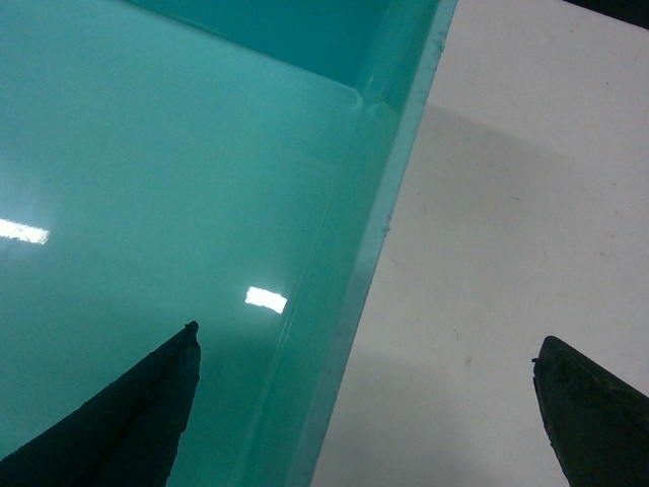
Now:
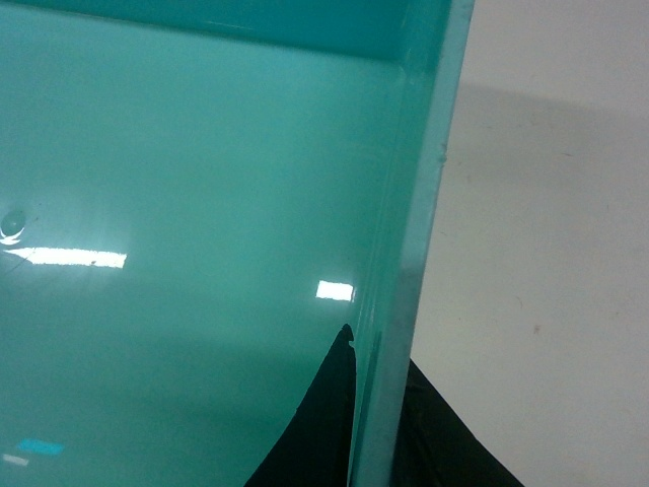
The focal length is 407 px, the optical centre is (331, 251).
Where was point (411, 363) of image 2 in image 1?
on the gripper
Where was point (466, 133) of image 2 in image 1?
[426, 165]
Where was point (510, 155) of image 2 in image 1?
[464, 192]
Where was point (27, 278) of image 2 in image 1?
out of view
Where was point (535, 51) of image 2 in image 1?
[499, 95]
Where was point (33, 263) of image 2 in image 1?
out of view
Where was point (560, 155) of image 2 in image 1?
[509, 198]
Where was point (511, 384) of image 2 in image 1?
[439, 410]
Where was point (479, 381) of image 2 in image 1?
[409, 406]
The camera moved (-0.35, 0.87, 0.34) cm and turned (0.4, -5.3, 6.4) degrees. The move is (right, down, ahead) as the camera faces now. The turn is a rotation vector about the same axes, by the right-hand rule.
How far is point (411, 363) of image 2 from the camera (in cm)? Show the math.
Same point in image 1: it moves with the camera, so can't triangulate
Depth ≈ 8.6 cm
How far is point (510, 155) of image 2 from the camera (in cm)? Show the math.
Same point in image 1: (464, 192)
Lens distortion: small
With the camera's turn undone = (464, 192) rotated by (-0.4, 5.3, -6.4) degrees = (499, 176)
Disparity in y = 176 - 155 = 21 px
Pixels from centre = 176 - 251 = -75 px
Depth = (focal length * move down - pixels from centre * move ahead) / disparity = (407 * 0.87 - (-75) * 0.34) / 21 = (354.09 - (-25.5)) / 21 = 379.59 / 21 = 18.1 cm
